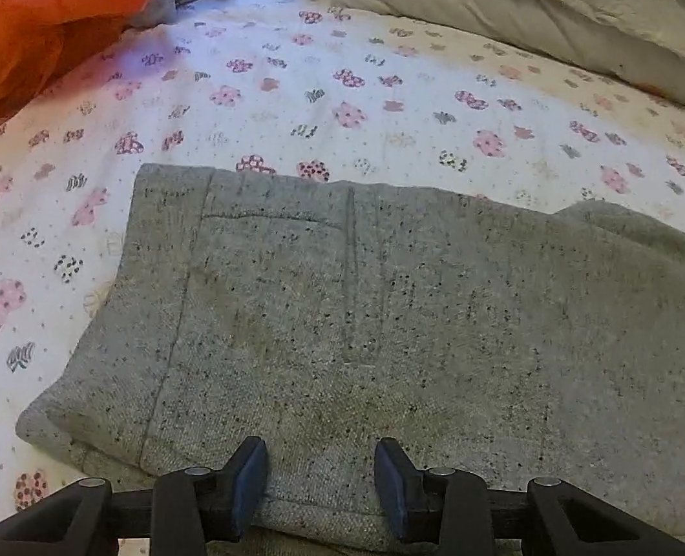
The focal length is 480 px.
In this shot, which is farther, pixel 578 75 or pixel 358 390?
pixel 578 75

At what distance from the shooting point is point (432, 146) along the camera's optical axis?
1.174 ft

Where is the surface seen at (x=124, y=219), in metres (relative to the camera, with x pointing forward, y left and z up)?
(0.295, 0.145, 0.043)

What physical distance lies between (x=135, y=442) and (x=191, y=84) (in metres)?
0.379

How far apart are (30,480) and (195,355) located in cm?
11.0

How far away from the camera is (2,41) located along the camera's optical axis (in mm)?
352

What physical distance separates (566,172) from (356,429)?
296 mm

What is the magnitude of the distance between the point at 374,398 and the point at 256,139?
0.254m

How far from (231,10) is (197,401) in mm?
609

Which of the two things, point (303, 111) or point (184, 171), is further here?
point (303, 111)

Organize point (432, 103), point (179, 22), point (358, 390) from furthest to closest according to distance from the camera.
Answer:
1. point (179, 22)
2. point (432, 103)
3. point (358, 390)

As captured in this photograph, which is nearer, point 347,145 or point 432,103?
point 347,145

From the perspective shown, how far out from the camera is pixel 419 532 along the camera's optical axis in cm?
9.2

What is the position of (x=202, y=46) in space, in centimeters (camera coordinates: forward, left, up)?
(49.9, 15.9, 27.8)

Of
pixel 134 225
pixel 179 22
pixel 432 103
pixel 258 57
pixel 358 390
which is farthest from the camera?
pixel 179 22

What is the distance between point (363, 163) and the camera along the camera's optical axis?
1.110 ft

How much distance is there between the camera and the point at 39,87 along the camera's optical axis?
16.99 inches

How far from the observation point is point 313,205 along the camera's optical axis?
231 mm

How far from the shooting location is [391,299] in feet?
0.651

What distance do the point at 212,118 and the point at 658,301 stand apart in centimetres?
35.8

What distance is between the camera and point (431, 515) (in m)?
0.092

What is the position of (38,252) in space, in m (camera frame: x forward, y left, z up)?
(0.276, 0.205, 0.023)

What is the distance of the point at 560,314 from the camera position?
0.216 meters
